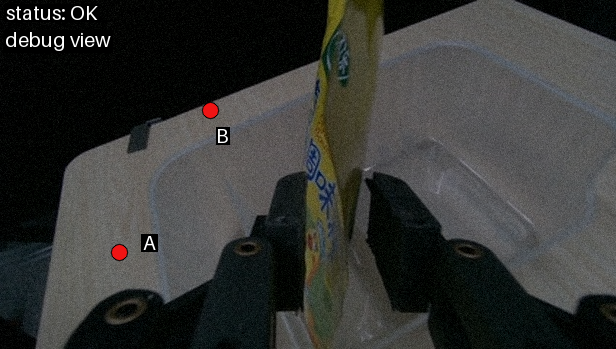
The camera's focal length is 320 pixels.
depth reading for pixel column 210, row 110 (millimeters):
380
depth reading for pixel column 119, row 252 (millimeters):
272
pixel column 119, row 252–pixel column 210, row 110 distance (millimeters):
187
